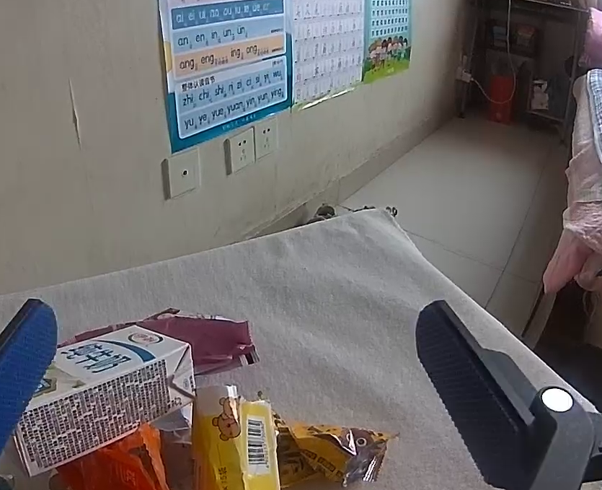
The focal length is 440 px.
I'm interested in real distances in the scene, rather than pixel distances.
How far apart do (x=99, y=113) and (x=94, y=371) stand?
0.61m

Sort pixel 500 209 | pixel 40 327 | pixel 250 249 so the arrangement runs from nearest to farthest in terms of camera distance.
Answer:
pixel 40 327
pixel 250 249
pixel 500 209

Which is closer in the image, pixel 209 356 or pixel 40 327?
pixel 40 327

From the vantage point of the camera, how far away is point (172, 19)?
2.336 feet

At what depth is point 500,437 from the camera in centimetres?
7.4

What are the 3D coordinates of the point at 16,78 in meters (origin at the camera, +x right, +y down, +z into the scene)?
(-0.420, -0.240, 0.522)

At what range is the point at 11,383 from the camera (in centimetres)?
7.9

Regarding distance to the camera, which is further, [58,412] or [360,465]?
[360,465]

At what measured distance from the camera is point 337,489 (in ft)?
0.89

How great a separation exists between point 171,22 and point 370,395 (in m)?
0.71

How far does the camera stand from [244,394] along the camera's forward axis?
0.34m

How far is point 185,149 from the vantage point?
2.846ft

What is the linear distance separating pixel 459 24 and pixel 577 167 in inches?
63.31

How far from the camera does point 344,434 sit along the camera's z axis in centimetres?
27.3

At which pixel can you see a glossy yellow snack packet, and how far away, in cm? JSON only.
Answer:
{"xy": [239, 475], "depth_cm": 20.3}

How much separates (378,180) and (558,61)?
5.102 feet

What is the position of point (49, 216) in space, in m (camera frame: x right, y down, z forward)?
(-0.427, -0.038, 0.667)

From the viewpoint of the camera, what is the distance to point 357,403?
332mm
